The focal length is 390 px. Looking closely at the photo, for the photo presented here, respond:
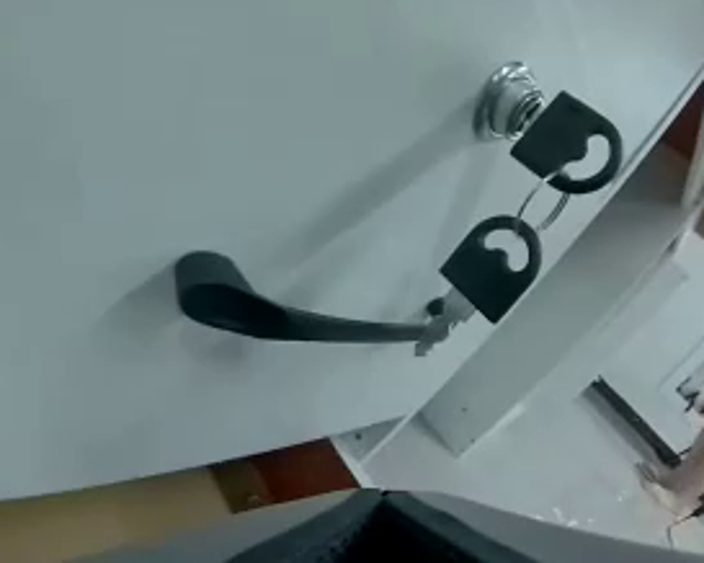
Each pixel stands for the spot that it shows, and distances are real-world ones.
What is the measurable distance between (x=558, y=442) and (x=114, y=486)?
1.270 metres

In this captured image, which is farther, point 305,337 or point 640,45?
point 640,45

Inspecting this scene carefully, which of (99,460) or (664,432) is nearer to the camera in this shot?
(99,460)

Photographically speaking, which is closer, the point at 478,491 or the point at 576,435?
the point at 478,491

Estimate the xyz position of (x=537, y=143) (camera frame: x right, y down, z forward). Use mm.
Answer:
(45, -34, 87)

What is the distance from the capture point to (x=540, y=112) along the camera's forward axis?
3.49 inches

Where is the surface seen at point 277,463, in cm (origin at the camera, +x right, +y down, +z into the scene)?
(-6.6, 15.7, 31.6)

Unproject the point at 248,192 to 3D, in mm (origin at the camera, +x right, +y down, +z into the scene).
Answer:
(-19, -17, 71)

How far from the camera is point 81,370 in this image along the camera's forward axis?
0.238ft

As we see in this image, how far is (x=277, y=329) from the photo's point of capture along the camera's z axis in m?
0.078

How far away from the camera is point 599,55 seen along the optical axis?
0.106 meters

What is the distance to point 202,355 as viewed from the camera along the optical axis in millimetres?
92

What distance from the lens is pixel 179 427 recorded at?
106 mm

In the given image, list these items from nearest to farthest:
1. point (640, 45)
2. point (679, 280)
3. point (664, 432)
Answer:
point (640, 45)
point (679, 280)
point (664, 432)

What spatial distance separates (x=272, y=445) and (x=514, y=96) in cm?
15.3

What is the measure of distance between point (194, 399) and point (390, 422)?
191 mm

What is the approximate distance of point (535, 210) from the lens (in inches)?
5.87

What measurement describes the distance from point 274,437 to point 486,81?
14.5 cm

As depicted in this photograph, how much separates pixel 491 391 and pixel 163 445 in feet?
2.350

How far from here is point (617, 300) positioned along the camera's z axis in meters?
0.595

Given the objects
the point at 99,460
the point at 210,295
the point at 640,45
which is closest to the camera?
the point at 210,295

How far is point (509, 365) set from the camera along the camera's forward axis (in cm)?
70.5

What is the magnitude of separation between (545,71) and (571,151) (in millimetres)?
32
